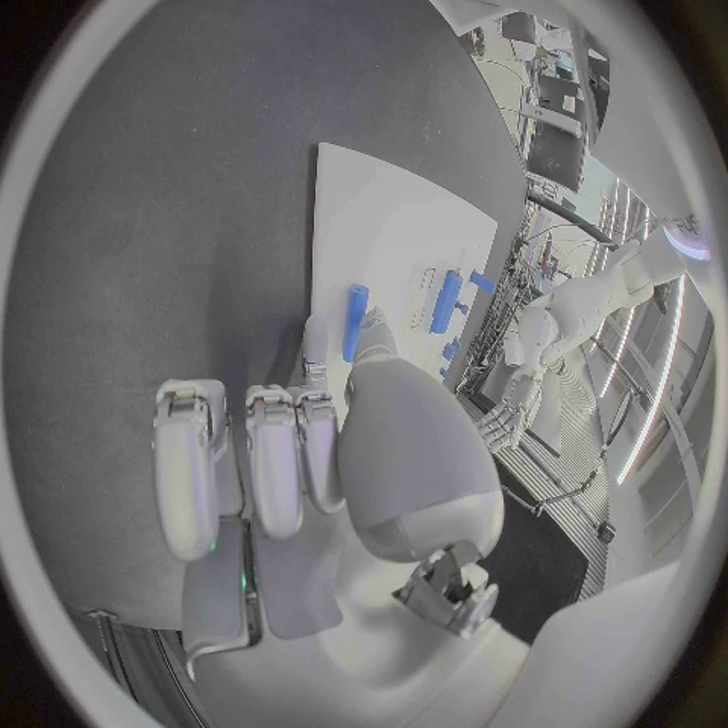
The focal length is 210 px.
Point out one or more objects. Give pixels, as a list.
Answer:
- blue peg (357, 322)

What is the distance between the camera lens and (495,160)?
216 mm

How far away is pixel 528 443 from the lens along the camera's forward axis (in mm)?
799

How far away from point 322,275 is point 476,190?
253 millimetres

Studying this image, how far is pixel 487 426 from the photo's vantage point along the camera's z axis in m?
0.419

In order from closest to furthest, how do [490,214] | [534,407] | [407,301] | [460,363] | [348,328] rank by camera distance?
[348,328] < [407,301] < [490,214] < [534,407] < [460,363]

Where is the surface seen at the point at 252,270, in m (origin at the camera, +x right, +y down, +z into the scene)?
(-0.058, -0.041, 0.099)

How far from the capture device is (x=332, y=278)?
134 millimetres

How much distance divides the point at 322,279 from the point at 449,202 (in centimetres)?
16.7

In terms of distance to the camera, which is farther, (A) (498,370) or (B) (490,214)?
(A) (498,370)

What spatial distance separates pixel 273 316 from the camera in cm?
12.1

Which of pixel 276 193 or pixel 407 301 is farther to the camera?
pixel 407 301

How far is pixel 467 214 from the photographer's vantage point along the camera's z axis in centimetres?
22.3

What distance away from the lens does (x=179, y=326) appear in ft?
0.269

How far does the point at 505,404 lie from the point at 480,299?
215mm

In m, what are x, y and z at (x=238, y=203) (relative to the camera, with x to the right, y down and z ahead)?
(-0.058, -0.062, 0.078)

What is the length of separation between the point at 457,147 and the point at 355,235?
6.11 inches

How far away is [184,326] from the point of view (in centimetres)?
8.4
